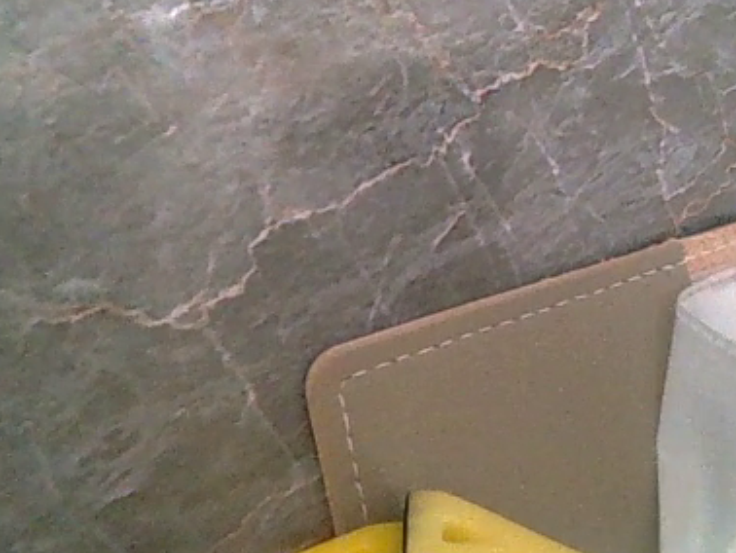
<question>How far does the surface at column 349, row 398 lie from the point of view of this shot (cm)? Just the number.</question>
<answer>9.3</answer>
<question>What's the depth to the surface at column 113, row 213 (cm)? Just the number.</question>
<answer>8.1</answer>
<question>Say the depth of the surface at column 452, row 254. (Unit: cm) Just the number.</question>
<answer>9.8</answer>
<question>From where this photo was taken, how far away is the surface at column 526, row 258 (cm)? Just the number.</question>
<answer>10.3</answer>
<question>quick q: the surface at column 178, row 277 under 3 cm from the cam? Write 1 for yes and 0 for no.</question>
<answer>0</answer>
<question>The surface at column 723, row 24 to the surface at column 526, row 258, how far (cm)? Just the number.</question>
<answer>5.1</answer>
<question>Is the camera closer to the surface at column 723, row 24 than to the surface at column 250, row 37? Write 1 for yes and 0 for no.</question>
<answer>0</answer>
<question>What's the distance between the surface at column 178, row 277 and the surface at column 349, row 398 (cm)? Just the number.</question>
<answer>2.5</answer>
